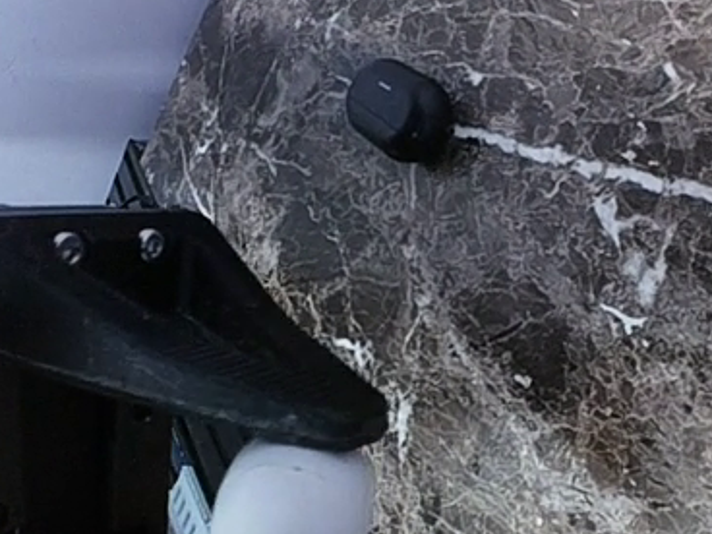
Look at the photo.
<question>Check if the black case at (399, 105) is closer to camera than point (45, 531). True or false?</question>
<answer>False</answer>
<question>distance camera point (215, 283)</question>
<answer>133 mm</answer>
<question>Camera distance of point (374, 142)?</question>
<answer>296 mm</answer>
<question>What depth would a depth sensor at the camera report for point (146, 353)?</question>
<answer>98 mm</answer>
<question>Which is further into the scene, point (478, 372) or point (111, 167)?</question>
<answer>Point (111, 167)</answer>
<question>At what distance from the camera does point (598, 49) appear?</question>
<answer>231 mm</answer>
